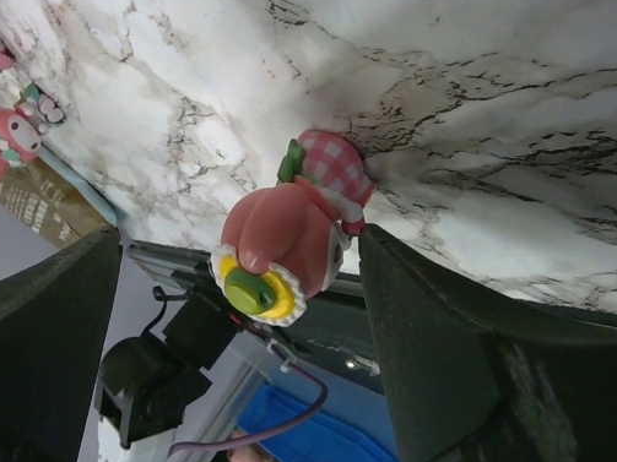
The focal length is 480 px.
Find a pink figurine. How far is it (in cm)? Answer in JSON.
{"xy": [286, 234], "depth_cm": 13.5}
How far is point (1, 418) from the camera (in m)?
0.079
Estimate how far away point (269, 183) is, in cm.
22.1
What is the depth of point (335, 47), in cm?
12.8
